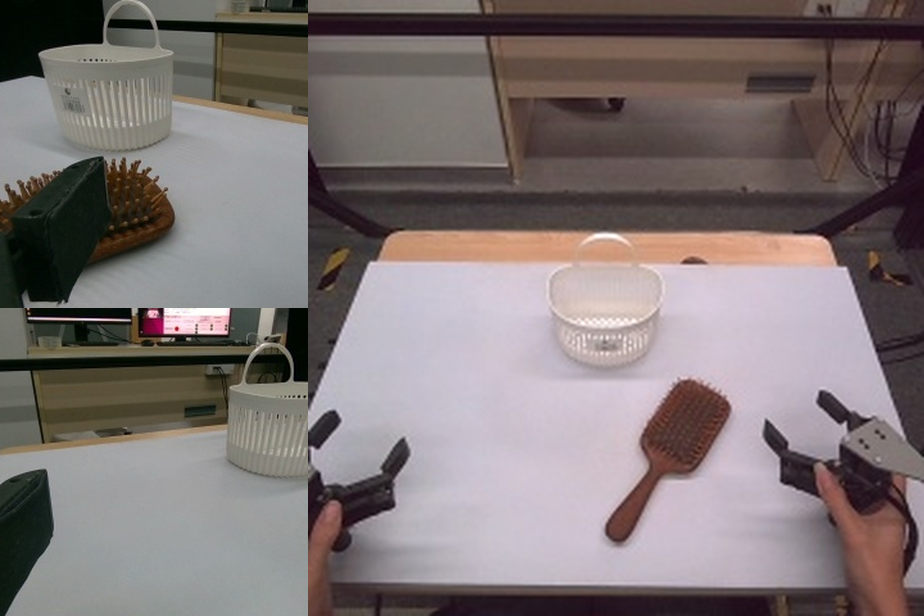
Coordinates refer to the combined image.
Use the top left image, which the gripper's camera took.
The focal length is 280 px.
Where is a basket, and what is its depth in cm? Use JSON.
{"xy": [108, 96], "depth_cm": 28.4}
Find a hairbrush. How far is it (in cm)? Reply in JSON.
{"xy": [127, 212], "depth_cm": 18.7}
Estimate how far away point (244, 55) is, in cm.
141.0
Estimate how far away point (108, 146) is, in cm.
31.2
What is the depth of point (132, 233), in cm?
18.4
